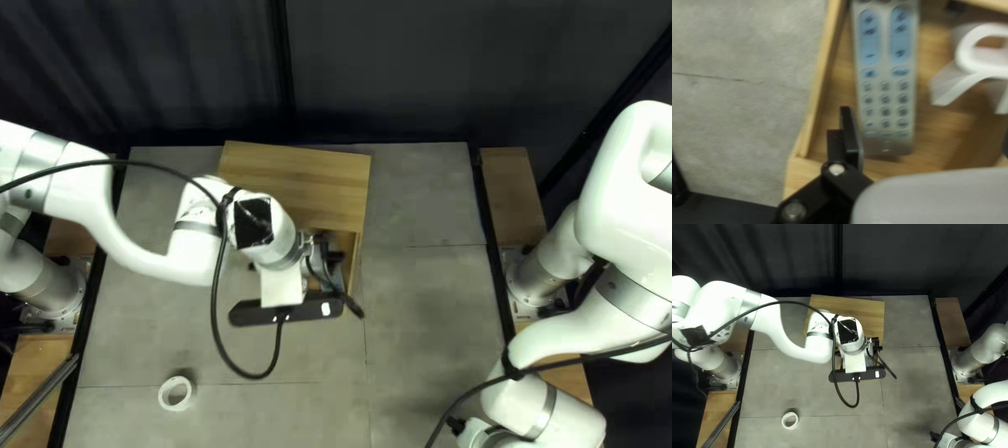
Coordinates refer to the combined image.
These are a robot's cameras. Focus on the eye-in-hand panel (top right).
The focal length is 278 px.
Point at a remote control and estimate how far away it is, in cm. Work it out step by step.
Location: (885, 73)
Endpoints: (855, 68), (915, 68)
Size in pixels = 915 − 855 = 60 px
Real size ≈ 4.9 cm
Distance from the camera = focal length × real size ÷ size in pixels = 278 × 4.9 ÷ 60 = 22.7 cm
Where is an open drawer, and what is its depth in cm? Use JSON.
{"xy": [822, 73], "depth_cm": 19.9}
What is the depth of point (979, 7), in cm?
19.3
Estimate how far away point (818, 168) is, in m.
0.244
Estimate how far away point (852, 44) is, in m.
0.246
